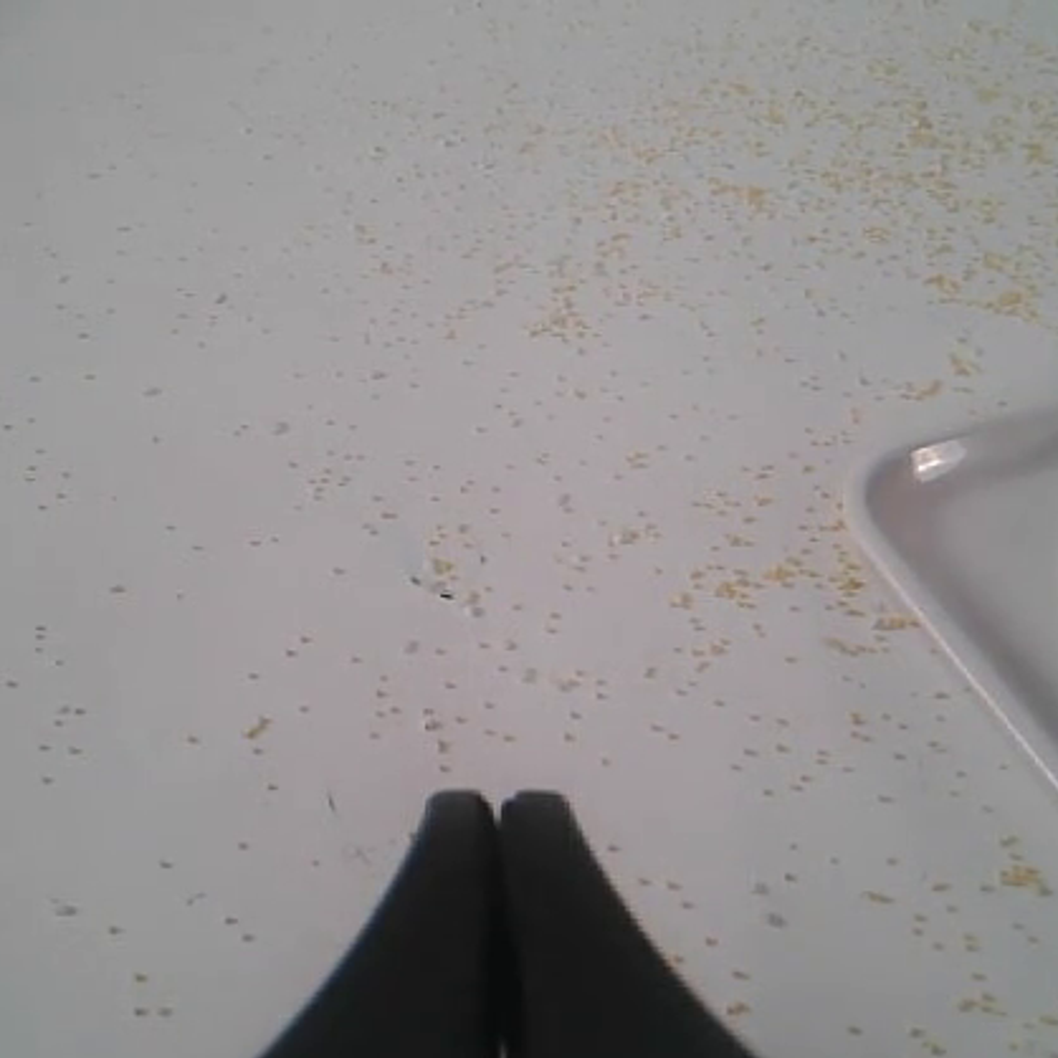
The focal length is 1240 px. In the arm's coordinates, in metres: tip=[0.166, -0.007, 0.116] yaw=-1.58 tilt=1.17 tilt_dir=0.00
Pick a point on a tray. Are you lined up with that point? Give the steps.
Tray: pixel (1016, 583)
Going straight down, the gripper lands: below the image
Gap right in the image ~ 0.130 m
Gap up in the image ~ 0.158 m
Image right, in the arm's axes = (cos(yaw), sin(yaw)) = (cos(-1.58), sin(-1.58)) = (-0.009, -1.000)
Image up, in the arm's axes = (-sin(yaw), cos(yaw)) = (1.000, -0.009)
Move = gap right * image right + gap up * image up = 0.130 * (-0.009, -1.000) + 0.158 * (1.000, -0.009) = (0.157, -0.131) m
Goal = tip + move = (0.166, -0.007) + (0.157, -0.131) = (0.323, -0.138) m
Length of the move = sqrt(0.157**2 + (-0.131)**2) = 0.204 m
Lined up (within 0.02 m)? 0.204 >= 0.02, so no
